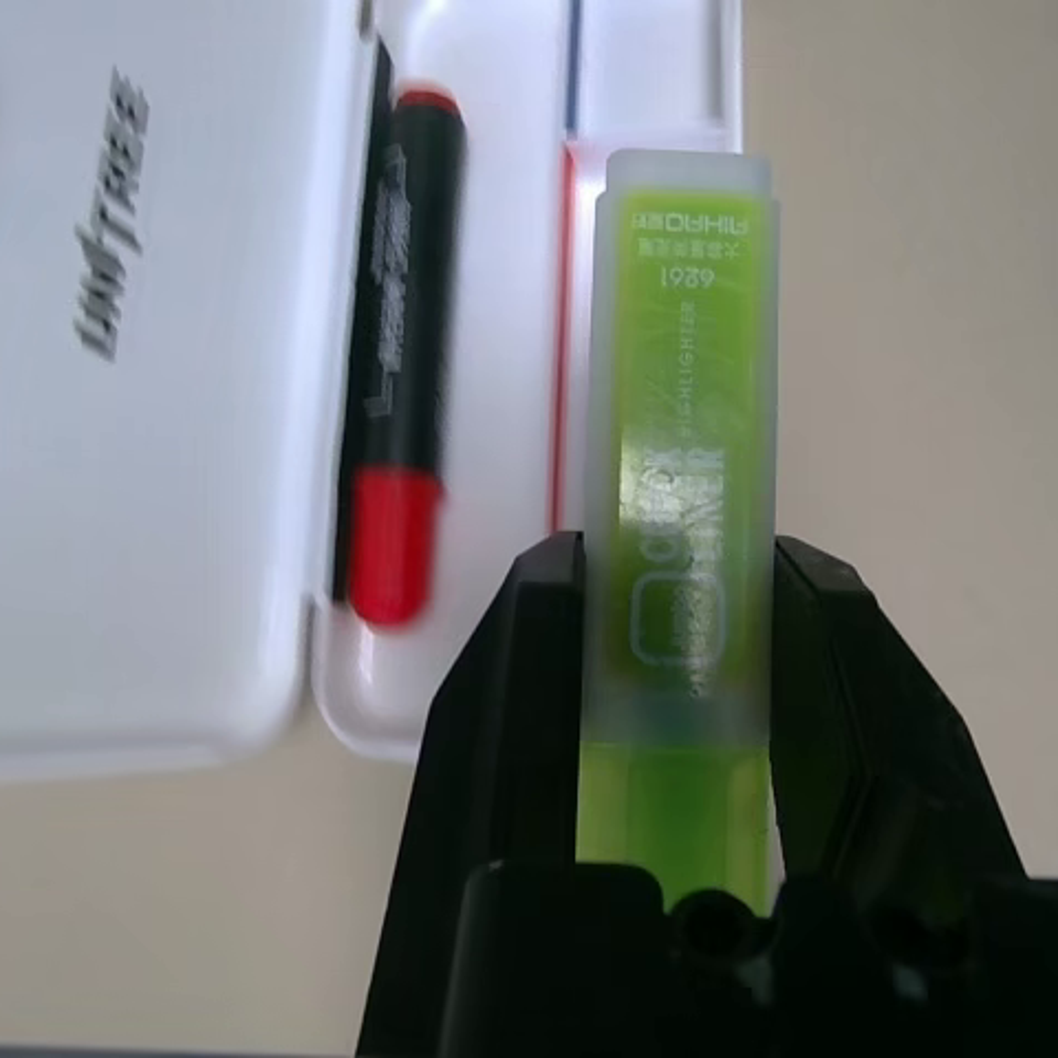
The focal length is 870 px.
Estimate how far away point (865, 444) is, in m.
0.183
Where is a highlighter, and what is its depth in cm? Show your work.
Pixel: (682, 497)
Edge pixels: (583, 530), (772, 530)
Size in the image = 772 - 583 = 189 px
True size ≈ 2.5 cm
Distance = focal length · true size / size in the image = 870 · 2.5 / 189 = 11.5 cm
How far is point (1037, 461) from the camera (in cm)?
17.6
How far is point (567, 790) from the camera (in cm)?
7.8
